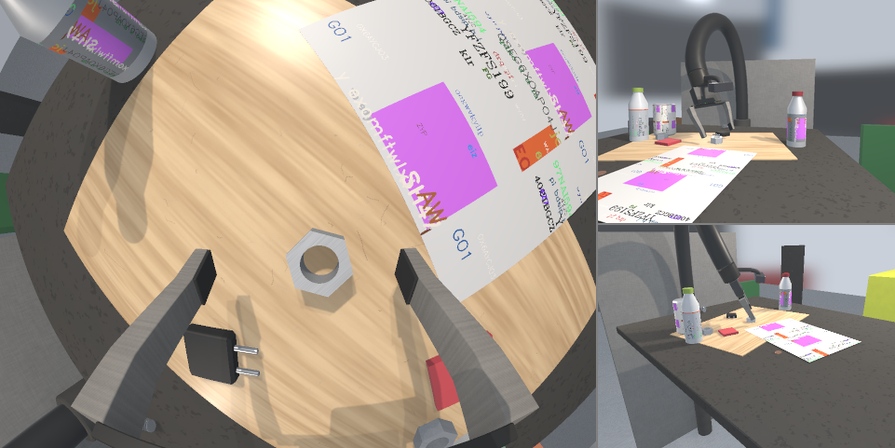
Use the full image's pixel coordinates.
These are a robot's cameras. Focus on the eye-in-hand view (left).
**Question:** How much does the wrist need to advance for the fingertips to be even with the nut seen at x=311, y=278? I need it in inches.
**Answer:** 0.4 inches

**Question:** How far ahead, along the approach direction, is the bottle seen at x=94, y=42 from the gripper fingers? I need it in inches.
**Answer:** 2.0 inches

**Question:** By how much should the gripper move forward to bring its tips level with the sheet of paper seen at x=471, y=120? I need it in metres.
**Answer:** 0.051 metres

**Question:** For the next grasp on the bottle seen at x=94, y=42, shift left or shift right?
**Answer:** Left

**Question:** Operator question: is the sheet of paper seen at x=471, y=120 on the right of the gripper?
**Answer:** Yes

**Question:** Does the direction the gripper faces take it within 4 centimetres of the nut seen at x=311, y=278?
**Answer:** Yes

